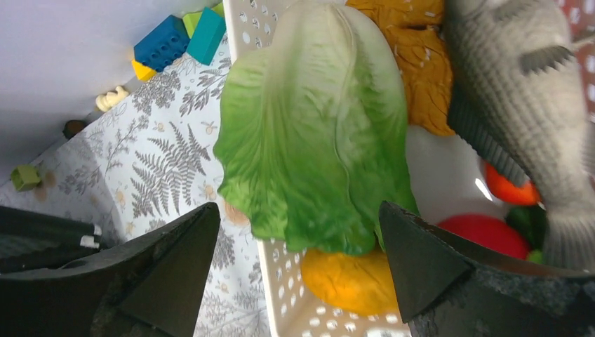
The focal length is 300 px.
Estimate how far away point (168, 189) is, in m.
0.368
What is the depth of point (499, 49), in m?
0.158
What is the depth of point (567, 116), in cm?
14.7
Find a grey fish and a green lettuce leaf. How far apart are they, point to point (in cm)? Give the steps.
Grey fish: pixel (520, 91), depth: about 15.5 cm
Green lettuce leaf: pixel (316, 126), depth: about 17.2 cm
Difference across the image: about 10.6 cm
Depth difference = 17.2 - 15.5 = 1.7 cm
Distance = sqrt(difference across the image^2 + depth difference^2) = sqrt(10.6^2 + 1.7^2) = 10.7 cm
